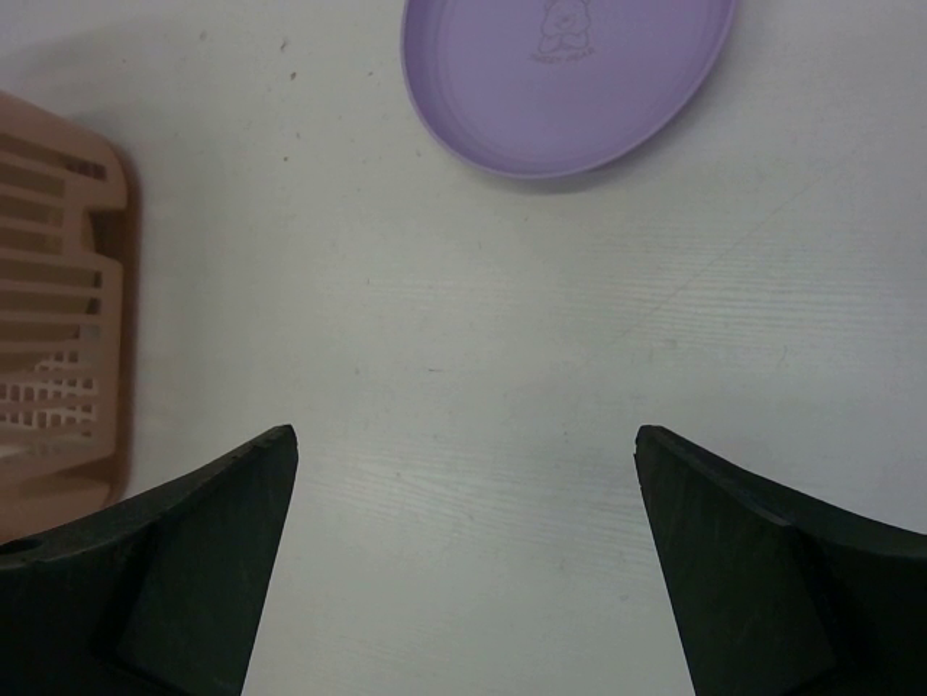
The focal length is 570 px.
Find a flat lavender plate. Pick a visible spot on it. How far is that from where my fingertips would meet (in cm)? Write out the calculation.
Where the fingertips would meet: at (462, 441), depth ≈ 14.9 cm
Flat lavender plate: at (564, 73), depth ≈ 34.0 cm
Forward = object depth - fingertip depth = 34.0 - 14.9 = 19.1 cm
Right of the fingertips ≈ 5.8 cm
Down from the fingertips ≈ -19.1 cm
Straight-line distance = √(forward² + right² + down²) = √(19.1² + 5.8² + (-19.1)²) = 27.6 cm
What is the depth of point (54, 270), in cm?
42.2
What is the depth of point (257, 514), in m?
0.12
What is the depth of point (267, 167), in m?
0.44
